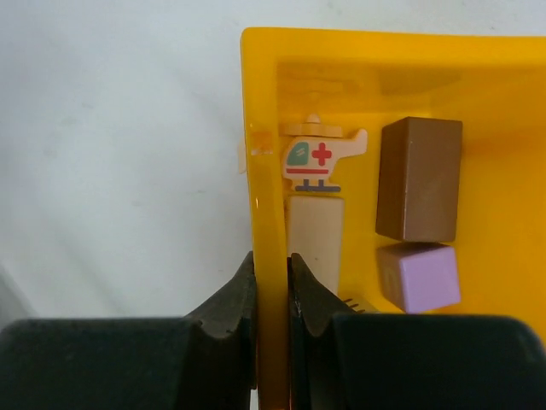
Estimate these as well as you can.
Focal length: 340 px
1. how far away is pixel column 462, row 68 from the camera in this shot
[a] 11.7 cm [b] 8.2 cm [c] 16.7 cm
[a] 11.7 cm
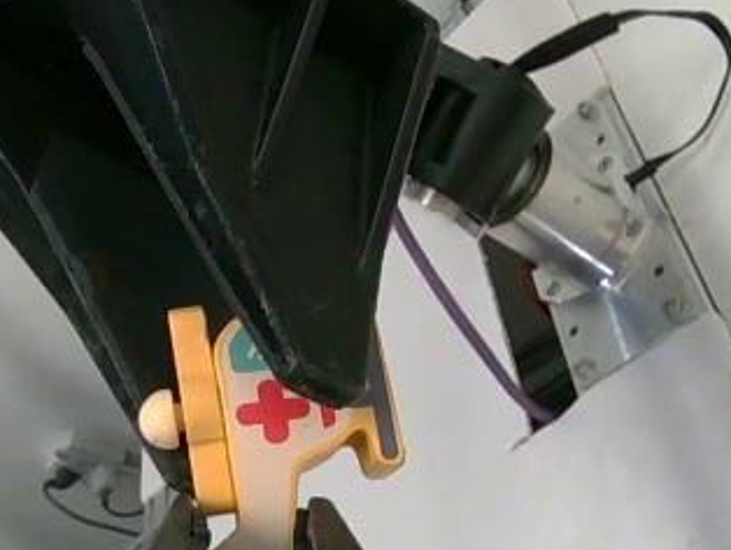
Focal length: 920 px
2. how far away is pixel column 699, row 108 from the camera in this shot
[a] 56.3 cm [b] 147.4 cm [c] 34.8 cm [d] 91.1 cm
[a] 56.3 cm
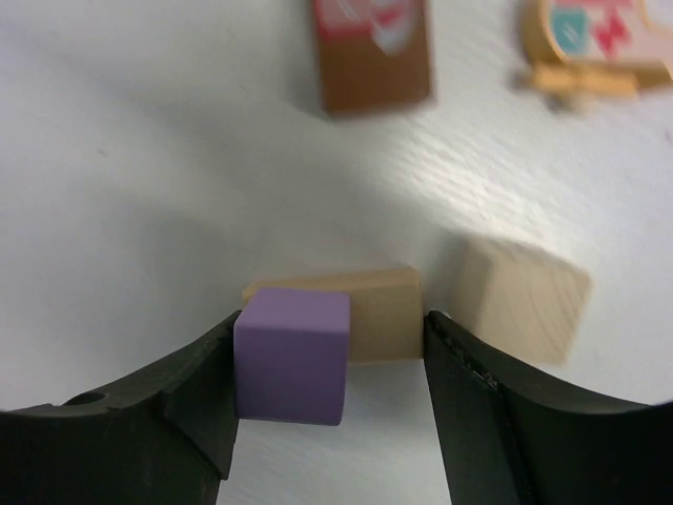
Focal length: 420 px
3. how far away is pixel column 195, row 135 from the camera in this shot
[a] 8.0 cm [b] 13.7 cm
[b] 13.7 cm
